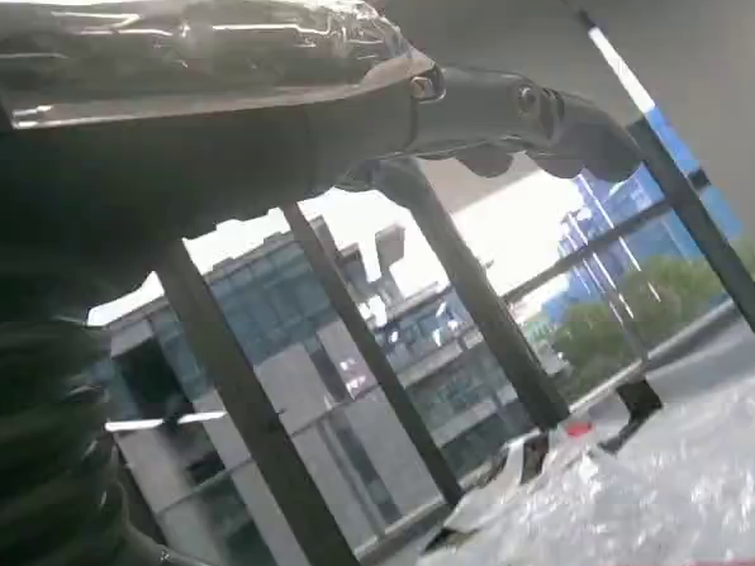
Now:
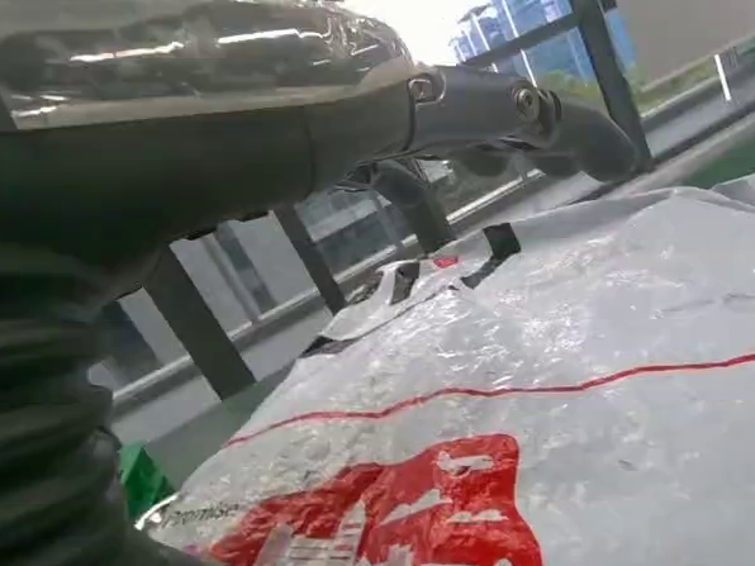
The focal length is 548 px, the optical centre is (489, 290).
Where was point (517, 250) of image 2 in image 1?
[659, 406]
